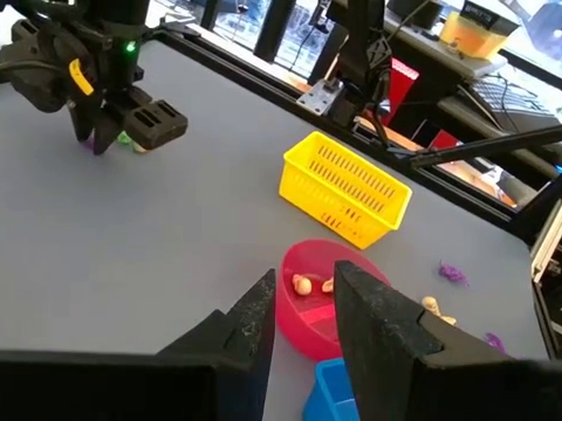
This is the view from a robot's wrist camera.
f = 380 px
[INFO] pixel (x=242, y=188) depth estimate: 460 mm
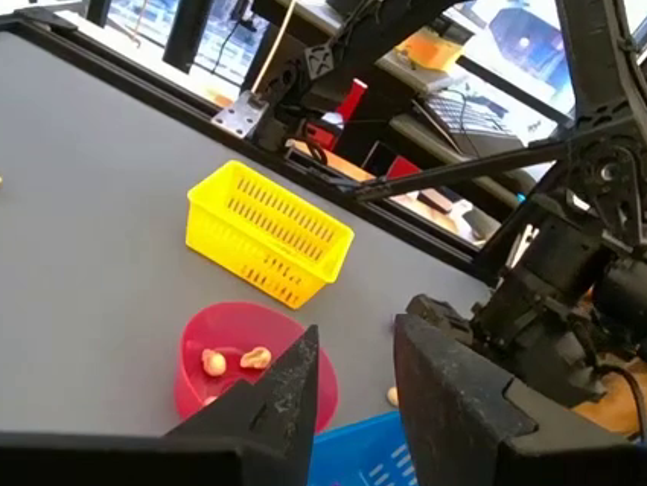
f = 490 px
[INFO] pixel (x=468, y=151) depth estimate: 1015 mm
